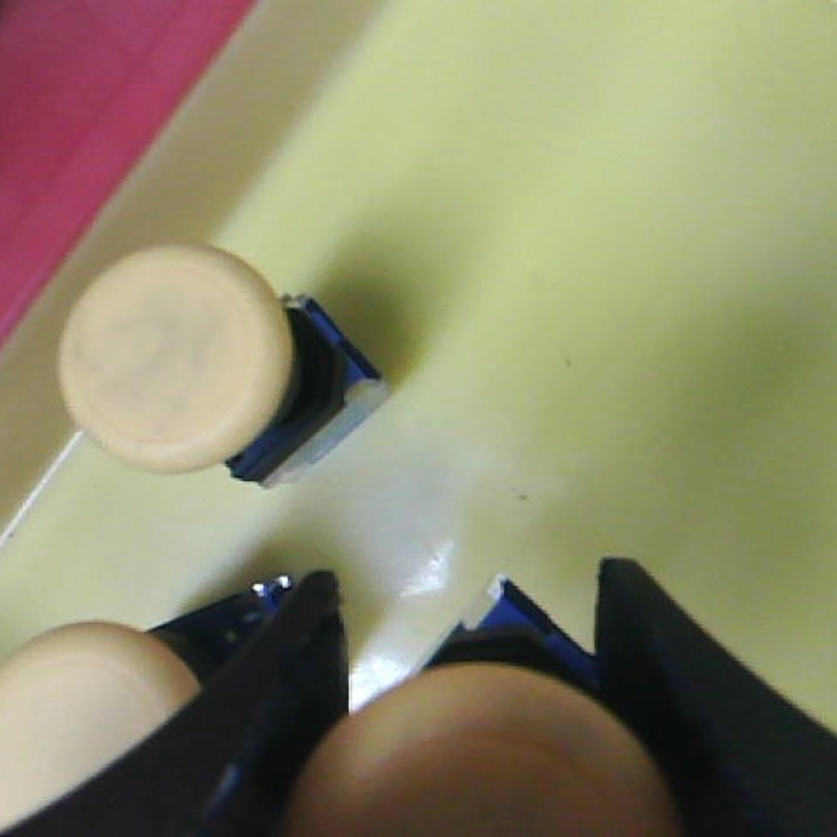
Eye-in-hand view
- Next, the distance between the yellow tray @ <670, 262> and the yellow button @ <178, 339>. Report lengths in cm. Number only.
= 12.2
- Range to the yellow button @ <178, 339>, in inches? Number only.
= 5.6
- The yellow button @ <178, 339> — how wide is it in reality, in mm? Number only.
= 38
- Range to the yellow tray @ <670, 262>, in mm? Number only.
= 211
